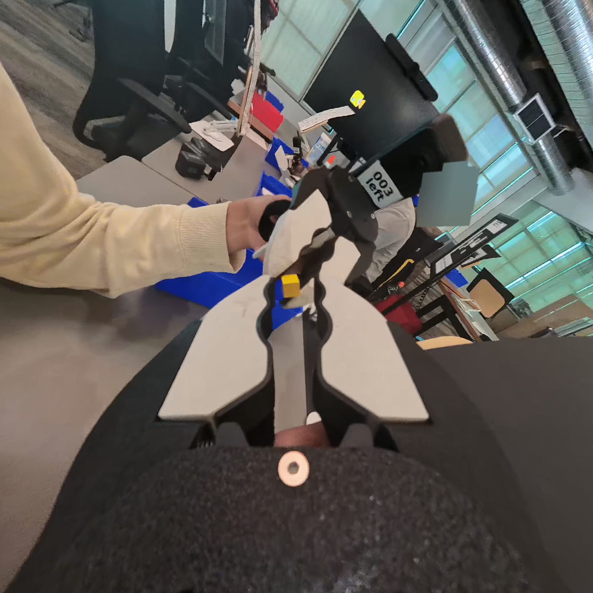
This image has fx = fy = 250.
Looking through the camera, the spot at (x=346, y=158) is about 356 centimeters away.
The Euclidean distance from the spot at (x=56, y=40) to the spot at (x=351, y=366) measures 366 centimeters.
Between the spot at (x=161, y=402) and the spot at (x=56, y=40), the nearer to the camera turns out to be the spot at (x=161, y=402).
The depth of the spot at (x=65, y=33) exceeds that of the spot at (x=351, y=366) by 222 centimeters.
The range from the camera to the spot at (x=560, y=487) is 27 centimeters.
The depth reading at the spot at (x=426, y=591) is 4 centimeters.
